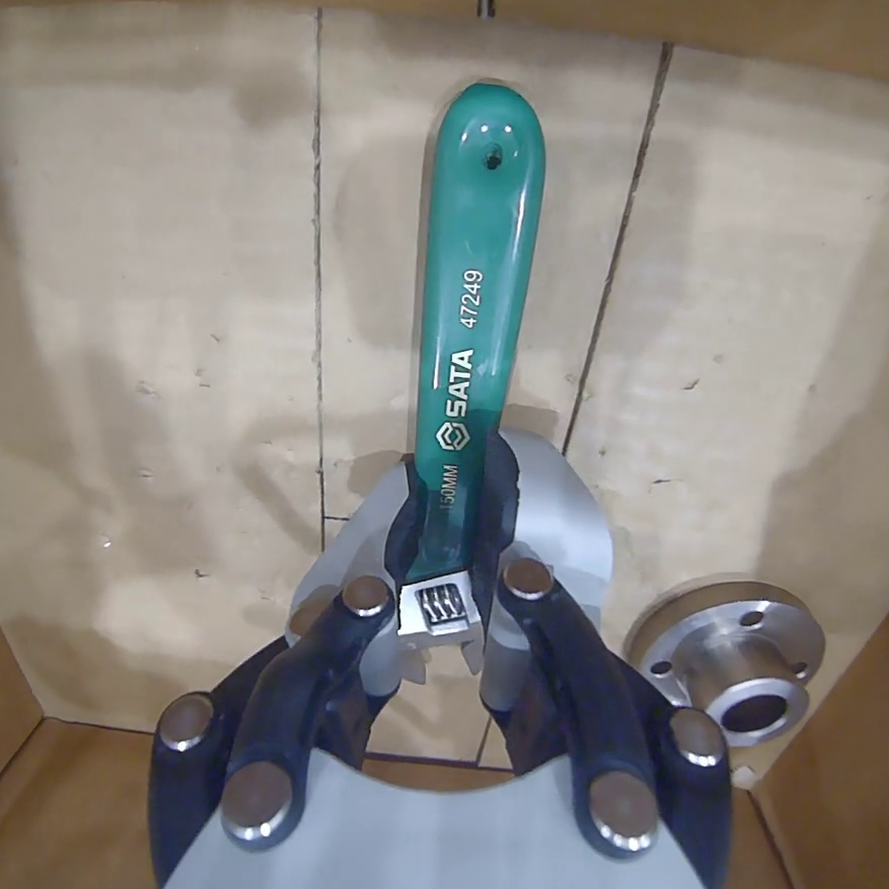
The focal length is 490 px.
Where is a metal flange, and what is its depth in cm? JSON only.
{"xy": [731, 663], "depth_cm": 13.0}
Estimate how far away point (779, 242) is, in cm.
9.5
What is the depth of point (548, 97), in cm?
8.5
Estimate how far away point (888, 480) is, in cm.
12.0
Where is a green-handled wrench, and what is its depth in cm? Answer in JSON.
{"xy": [473, 359], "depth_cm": 10.4}
